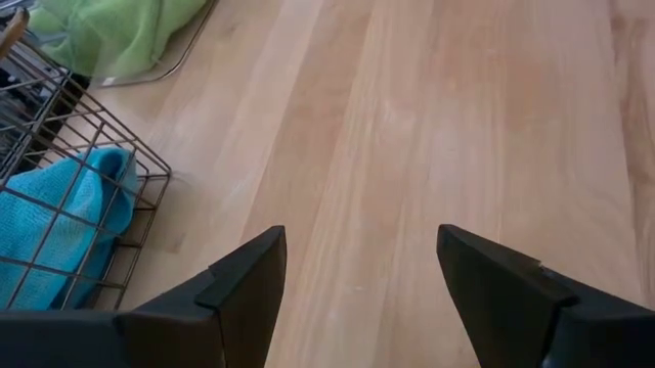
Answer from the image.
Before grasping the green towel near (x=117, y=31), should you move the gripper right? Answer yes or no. no
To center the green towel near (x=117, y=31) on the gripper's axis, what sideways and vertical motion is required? left 21.7 centimetres, up 8.9 centimetres
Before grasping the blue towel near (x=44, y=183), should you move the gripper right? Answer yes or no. no
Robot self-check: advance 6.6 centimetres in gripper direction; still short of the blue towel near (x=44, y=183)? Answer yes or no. yes
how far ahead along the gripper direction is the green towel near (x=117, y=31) about 25.2 centimetres
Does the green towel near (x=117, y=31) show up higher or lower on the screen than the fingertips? higher
